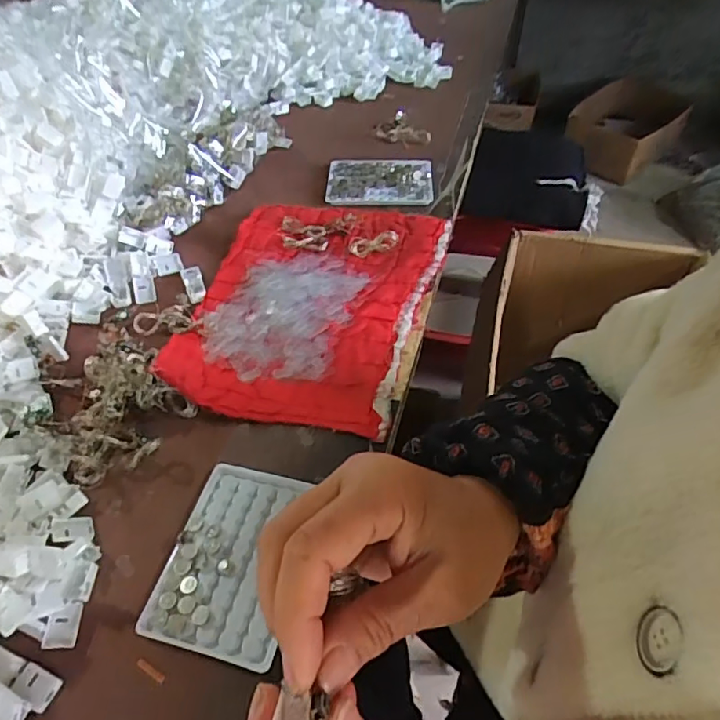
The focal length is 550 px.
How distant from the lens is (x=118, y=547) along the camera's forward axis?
408mm

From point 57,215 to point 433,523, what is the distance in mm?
534

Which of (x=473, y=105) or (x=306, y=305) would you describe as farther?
(x=473, y=105)

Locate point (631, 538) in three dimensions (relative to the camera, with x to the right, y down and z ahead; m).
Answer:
(0.112, 0.073, 0.228)

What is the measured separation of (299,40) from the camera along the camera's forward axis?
940mm

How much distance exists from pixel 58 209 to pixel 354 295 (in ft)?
1.056

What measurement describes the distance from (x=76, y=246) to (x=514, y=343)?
0.782 metres

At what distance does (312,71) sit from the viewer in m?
0.892

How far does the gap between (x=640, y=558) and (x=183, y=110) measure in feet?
2.771

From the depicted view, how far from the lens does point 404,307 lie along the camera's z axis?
0.552 m

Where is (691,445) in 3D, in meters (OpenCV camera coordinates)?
(0.126, 0.032, 0.211)

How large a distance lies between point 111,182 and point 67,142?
0.073m

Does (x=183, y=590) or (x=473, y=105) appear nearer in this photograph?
(x=183, y=590)

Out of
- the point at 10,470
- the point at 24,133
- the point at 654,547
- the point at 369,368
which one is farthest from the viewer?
the point at 24,133

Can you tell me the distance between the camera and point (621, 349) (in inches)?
13.84

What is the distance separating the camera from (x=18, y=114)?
1.922 ft

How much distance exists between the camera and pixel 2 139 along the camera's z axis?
567 mm

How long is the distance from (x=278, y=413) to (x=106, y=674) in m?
0.216

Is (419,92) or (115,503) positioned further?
(419,92)

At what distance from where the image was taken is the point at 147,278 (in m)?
0.582

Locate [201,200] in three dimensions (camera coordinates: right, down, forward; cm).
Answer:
(-18.7, -18.8, 65.4)

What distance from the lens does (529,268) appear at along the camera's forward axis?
0.995 meters

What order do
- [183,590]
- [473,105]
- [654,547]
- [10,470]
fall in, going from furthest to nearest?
[473,105] → [10,470] → [183,590] → [654,547]
